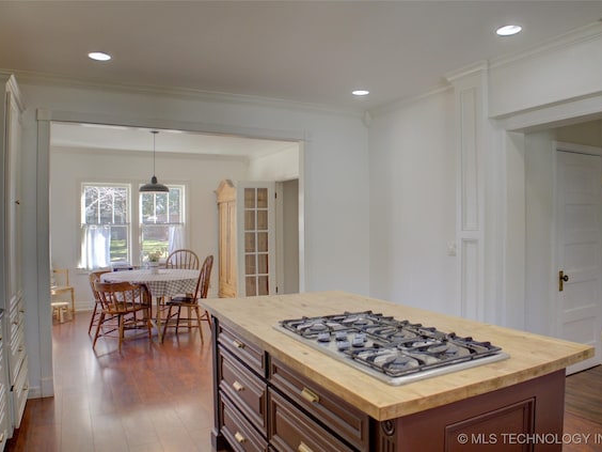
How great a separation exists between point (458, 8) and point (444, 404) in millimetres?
2158

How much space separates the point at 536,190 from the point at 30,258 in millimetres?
4097

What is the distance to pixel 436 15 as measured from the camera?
2609 millimetres

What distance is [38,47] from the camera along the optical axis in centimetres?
306

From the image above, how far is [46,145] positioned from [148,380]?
2.14 m

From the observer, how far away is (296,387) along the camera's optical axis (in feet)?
5.80

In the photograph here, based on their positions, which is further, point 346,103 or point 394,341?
point 346,103

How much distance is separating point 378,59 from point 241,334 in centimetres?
226

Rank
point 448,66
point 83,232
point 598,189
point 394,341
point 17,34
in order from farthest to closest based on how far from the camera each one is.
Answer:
point 83,232, point 598,189, point 448,66, point 17,34, point 394,341

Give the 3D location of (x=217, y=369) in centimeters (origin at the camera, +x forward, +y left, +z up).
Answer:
(274, 50, -86)

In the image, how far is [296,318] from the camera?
2.27 metres

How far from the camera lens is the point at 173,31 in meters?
2.82

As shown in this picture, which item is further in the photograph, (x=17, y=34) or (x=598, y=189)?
(x=598, y=189)

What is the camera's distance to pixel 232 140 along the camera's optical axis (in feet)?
21.3

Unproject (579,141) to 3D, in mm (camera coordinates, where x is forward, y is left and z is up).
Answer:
(4020, -2496, 757)

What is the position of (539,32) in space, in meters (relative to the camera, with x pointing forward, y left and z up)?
(2.84, -1.51, 1.22)

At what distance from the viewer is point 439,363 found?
1464mm

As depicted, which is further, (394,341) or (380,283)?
(380,283)

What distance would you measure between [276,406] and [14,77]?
3.09 m

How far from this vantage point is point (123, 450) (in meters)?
2.77

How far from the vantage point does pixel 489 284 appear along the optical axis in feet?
11.3

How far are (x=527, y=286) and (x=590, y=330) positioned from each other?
1.07 m

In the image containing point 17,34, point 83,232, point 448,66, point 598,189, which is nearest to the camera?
point 17,34
